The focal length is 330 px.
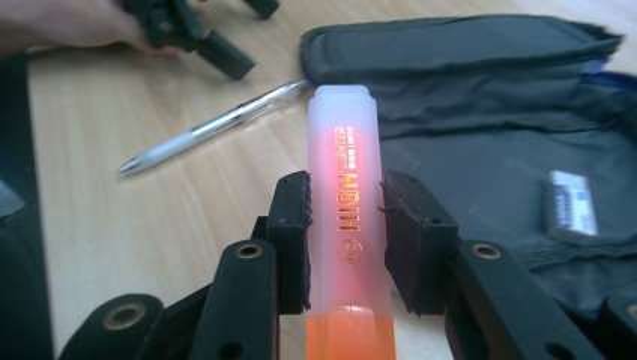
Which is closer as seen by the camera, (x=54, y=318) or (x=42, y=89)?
(x=54, y=318)

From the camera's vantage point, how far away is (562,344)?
0.047 meters

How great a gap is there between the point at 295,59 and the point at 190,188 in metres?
0.143

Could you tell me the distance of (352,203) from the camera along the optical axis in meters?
0.102

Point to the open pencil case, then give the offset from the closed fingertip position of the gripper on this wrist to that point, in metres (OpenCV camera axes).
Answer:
[481, 150], offset (0.098, -0.025, 0.100)

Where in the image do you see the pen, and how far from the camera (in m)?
(218, 126), 0.227 m

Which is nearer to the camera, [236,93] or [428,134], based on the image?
[428,134]

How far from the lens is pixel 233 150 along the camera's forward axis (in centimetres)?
22.4

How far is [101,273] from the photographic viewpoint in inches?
7.00

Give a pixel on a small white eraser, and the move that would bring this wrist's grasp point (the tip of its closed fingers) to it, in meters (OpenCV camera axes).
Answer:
[571,204], offset (0.130, 0.007, 0.065)

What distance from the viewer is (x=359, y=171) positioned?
10.9 centimetres

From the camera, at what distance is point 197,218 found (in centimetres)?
19.5

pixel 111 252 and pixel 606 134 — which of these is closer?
pixel 111 252

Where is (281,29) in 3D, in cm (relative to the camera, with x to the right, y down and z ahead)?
(-3.4, -14.0, 30.4)

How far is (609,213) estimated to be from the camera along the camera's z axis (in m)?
0.184

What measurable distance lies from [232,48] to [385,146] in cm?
13.3

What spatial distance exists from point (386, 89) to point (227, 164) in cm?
11.8

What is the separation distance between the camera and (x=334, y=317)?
8.7 cm

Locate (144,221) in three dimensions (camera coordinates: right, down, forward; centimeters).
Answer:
(-10.4, 2.5, 19.5)

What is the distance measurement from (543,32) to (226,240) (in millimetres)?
270

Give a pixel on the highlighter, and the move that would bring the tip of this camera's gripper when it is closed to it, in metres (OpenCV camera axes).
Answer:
(346, 203), offset (0.000, 0.001, -0.011)
